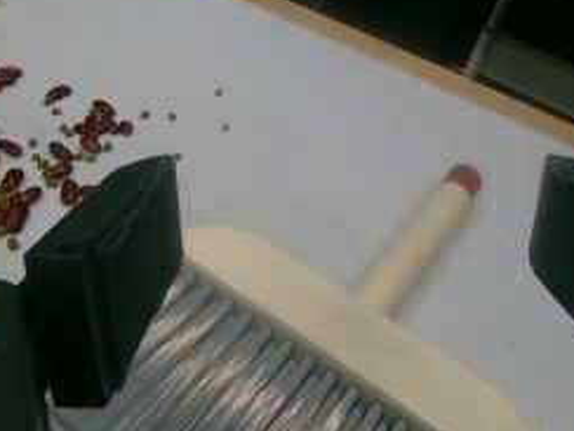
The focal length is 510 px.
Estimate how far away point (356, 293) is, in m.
0.236
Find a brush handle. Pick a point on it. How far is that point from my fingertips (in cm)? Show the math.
Where the fingertips would meet: at (357, 201), depth ≈ 11.2 cm
Brush handle: at (403, 264), depth ≈ 25.3 cm
Forward = object depth - fingertip depth = 25.3 - 11.2 = 14.1 cm
Right of the fingertips ≈ 3.4 cm
Down from the fingertips ≈ 4.0 cm
Straight-line distance = √(forward² + right² + down²) = √(14.1² + 3.4² + 4.0²) = 15.0 cm
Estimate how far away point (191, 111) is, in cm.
33.0
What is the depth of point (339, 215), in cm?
28.3
